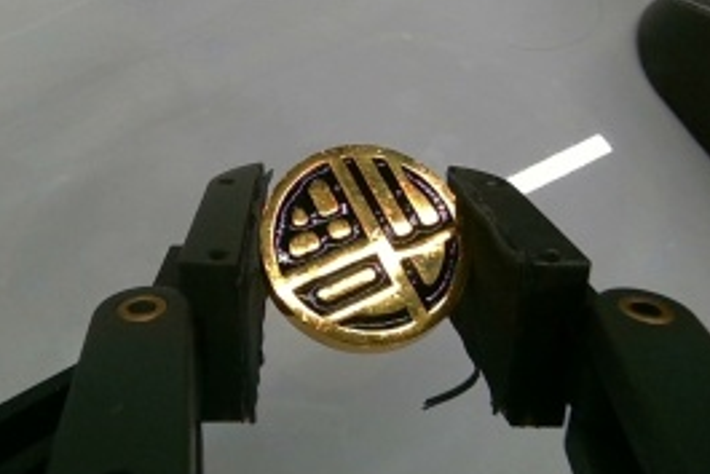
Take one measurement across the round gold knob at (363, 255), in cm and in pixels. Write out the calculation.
Actual size ≈ 3.4 cm
Opposite edges: (363, 145), (363, 349)
Size in pixels = 349 − 145 = 204 px
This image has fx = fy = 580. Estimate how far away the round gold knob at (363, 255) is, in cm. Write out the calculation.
Depth = focal length × actual size ÷ size in pixels = 580 × 3.4 ÷ 204 = 9.7 cm
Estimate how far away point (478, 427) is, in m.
0.164
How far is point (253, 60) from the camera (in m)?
0.212
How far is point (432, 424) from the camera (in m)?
0.162
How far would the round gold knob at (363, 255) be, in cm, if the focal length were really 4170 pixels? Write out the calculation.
Depth = focal length × actual size ÷ size in pixels = 4170 × 3.4 ÷ 204 = 69.5 cm
